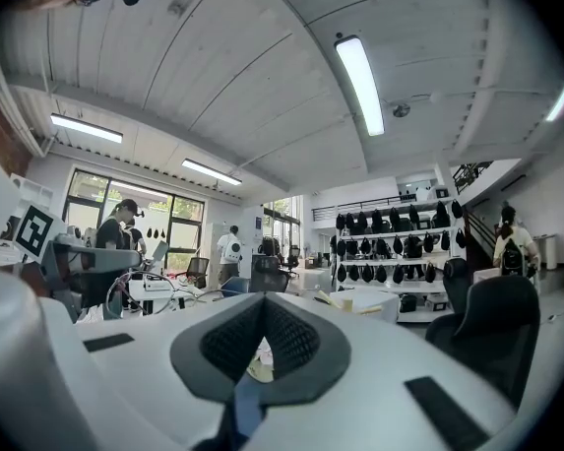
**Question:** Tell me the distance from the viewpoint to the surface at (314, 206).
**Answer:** It's about 711.5 centimetres away.

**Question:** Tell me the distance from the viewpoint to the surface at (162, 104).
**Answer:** It's about 119.7 centimetres away.

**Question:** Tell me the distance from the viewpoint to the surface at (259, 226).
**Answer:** It's about 560.5 centimetres away.

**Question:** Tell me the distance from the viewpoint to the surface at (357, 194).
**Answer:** It's about 716.4 centimetres away.

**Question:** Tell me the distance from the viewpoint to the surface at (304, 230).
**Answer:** It's about 664.2 centimetres away.

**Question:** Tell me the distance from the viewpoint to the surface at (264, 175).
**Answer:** It's about 309.9 centimetres away.

